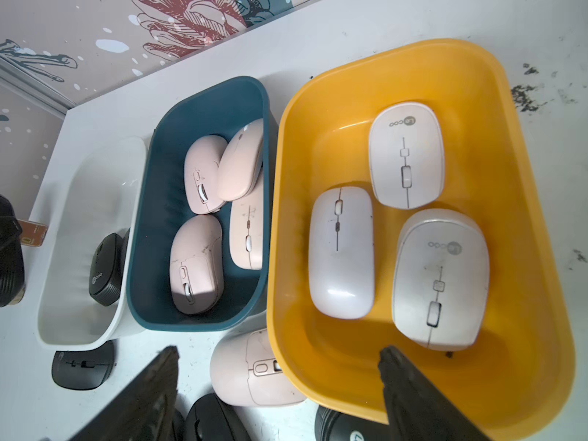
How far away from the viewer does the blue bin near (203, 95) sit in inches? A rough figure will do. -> 11 inches
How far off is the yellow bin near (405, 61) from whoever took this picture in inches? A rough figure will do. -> 8 inches
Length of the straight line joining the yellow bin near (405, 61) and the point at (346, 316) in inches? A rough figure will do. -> 8 inches
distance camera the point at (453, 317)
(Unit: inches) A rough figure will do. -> 7 inches
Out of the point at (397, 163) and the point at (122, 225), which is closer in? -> The point at (397, 163)
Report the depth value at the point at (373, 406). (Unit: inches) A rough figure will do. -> 6 inches
